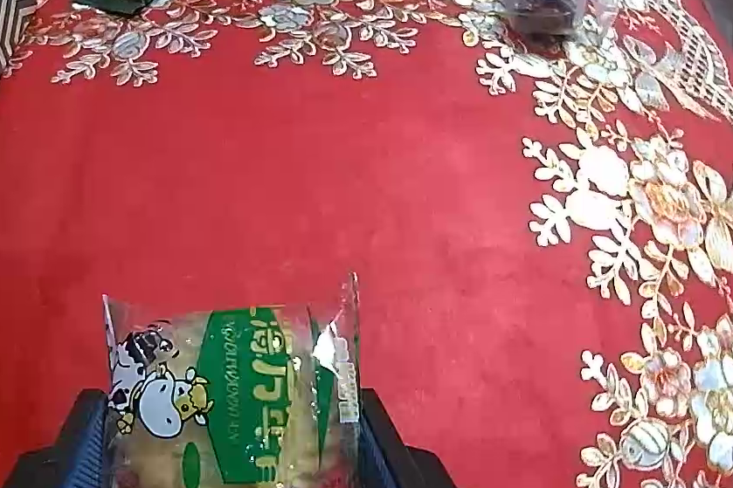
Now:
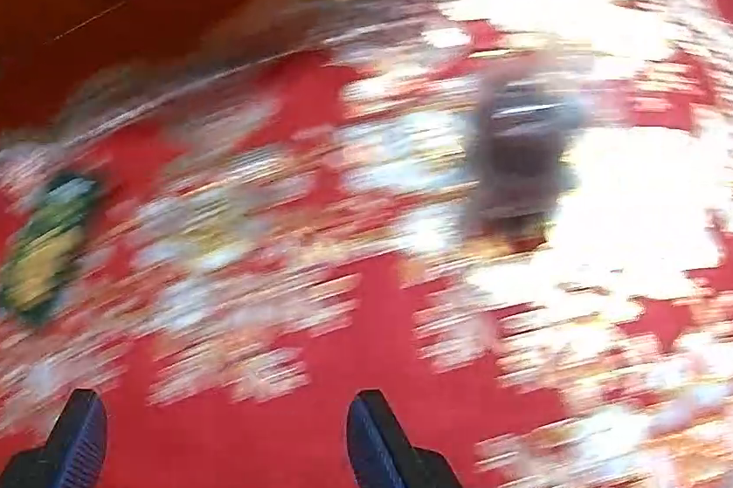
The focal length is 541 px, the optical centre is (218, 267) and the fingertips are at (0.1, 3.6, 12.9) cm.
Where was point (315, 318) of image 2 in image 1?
[390, 42]
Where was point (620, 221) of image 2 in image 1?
[611, 64]
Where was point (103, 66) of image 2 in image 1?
out of view
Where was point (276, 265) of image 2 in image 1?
[359, 12]
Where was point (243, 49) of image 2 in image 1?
out of view
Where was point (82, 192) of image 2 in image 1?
out of view
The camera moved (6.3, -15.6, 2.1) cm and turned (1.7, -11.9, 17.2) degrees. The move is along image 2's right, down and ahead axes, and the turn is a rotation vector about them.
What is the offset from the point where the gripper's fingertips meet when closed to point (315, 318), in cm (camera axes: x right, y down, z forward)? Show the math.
Same point in image 1: (390, 42)
Lens distortion: too large to triangulate
Estimated depth ≈ 21.1 cm
Right of the camera = (x - centre x) · depth / focal length = (315 - 218) · 21.1 / 541 = 3.8 cm
Down from the camera = (y - centre y) · depth / focal length = (318 - 267) · 21.1 / 541 = 2.0 cm
From the fingertips = (right, down, depth) - fingertips = (3.8, 2.0, 21.1) - (0.1, 3.6, 12.9) = (3.7, -1.6, 8.2) cm
Would the fingertips close on that exact spot? no
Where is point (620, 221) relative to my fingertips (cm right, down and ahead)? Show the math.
Same point in image 1: (611, 64)
Lens distortion: too large to triangulate
Estimated depth ≈ 16.7 cm
Right of the camera ≈ 15.7 cm
Down from the camera ≈ -1.8 cm
From the fingertips = (right, down, depth) - fingertips = (15.7, -1.8, 16.7) - (0.1, 3.6, 12.9) = (15.6, -5.4, 3.8) cm
Would the fingertips close on that exact spot? no
